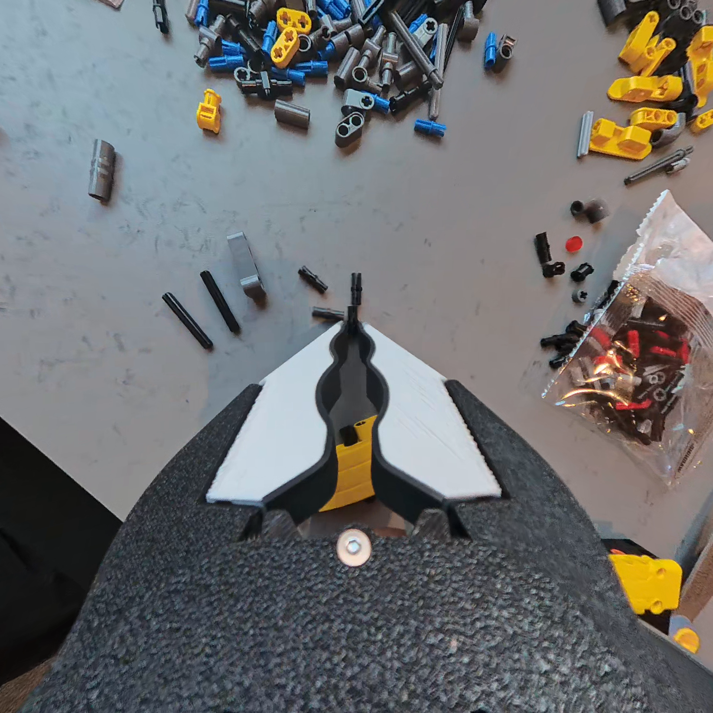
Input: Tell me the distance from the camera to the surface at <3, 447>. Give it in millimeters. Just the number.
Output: 216
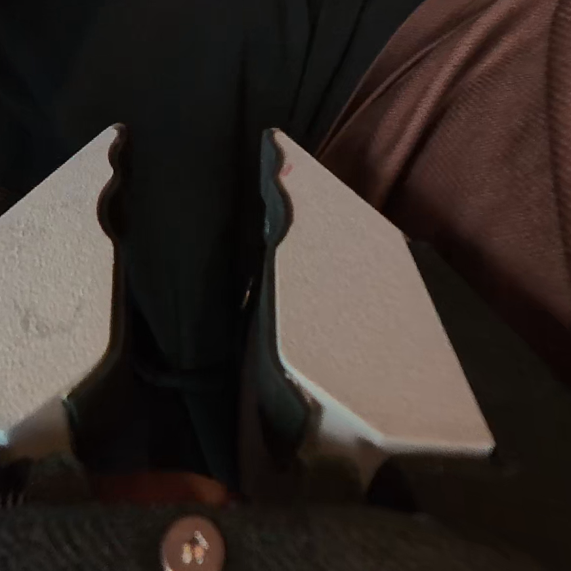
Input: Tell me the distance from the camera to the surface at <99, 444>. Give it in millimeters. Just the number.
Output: 78
